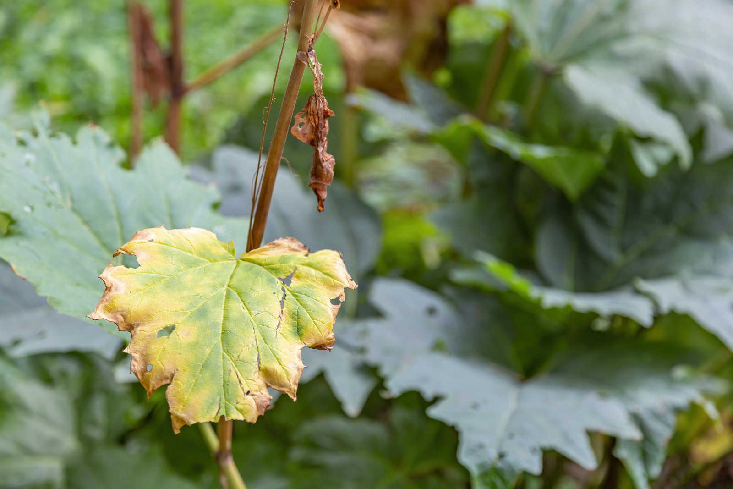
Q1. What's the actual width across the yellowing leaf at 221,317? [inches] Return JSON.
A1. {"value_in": 5.5}

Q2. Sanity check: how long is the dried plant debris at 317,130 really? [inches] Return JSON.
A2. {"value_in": 3.7}

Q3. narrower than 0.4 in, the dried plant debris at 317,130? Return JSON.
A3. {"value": false}

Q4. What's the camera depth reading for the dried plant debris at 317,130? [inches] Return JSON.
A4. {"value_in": 21.2}

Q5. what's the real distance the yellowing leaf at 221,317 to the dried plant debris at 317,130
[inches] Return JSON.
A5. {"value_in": 4.8}

